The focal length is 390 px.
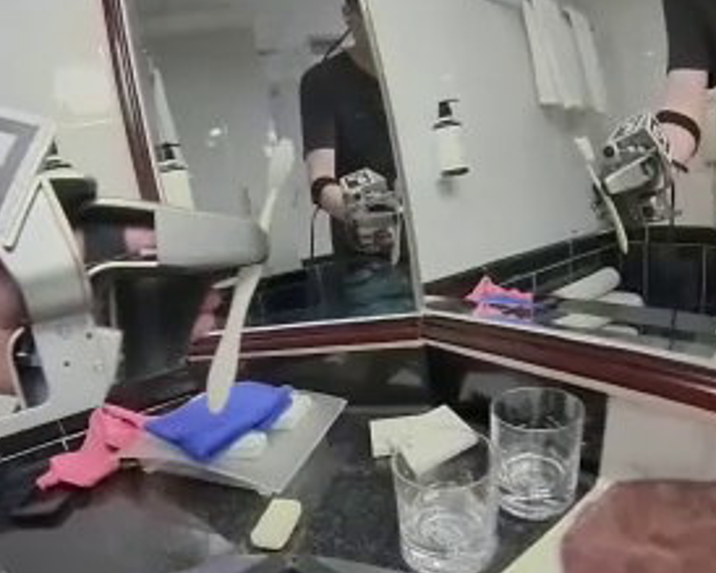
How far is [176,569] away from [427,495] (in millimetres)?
238

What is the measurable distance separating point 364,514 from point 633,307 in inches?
30.57

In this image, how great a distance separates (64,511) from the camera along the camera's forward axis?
35.4 cm

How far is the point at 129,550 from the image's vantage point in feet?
0.959

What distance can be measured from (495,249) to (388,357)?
0.653m

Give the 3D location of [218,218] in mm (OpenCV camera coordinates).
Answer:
(-76, -39, 210)

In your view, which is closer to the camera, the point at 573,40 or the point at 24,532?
the point at 24,532

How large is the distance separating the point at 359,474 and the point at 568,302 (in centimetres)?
73.9

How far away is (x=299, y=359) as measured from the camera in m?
0.552

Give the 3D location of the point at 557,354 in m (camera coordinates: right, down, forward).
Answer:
(0.184, 0.057, 0.346)

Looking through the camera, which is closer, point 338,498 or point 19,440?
point 338,498

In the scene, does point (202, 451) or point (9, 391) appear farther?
point (202, 451)

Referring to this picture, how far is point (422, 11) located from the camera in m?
0.885

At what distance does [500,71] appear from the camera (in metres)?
1.048

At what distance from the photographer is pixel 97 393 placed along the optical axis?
0.155m

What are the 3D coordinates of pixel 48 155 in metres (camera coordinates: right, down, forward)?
(-0.137, -0.066, 0.147)

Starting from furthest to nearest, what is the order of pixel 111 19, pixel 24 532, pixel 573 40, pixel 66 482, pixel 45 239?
pixel 573 40, pixel 111 19, pixel 66 482, pixel 24 532, pixel 45 239

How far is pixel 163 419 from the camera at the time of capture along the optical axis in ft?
1.432

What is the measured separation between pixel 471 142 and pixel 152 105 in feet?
2.396

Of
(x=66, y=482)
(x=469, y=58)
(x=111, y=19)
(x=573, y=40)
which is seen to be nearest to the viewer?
(x=66, y=482)

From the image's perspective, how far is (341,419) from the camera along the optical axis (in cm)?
52.2

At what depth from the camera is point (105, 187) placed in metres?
0.527

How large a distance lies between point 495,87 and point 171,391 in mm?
1080
